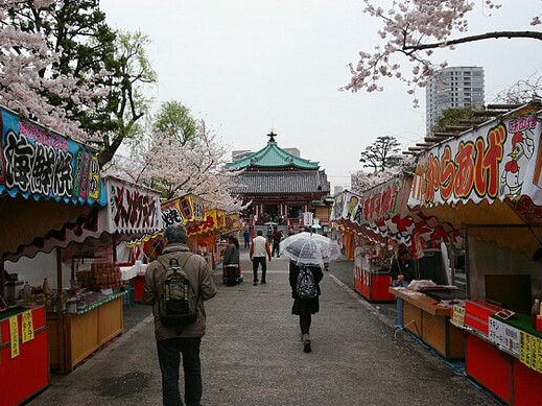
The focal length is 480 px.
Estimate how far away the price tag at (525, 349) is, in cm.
454.7
